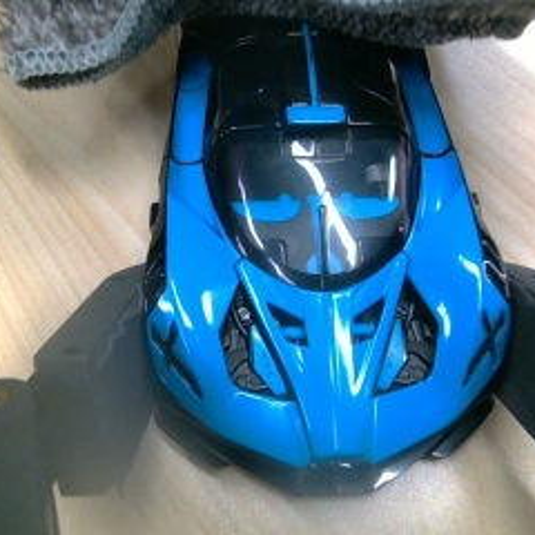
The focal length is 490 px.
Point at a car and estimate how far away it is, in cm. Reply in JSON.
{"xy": [324, 277], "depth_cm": 7.8}
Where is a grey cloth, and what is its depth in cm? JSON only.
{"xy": [70, 39], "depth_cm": 10.1}
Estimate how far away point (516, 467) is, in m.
0.094
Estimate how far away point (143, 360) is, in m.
0.080
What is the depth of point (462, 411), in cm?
7.4
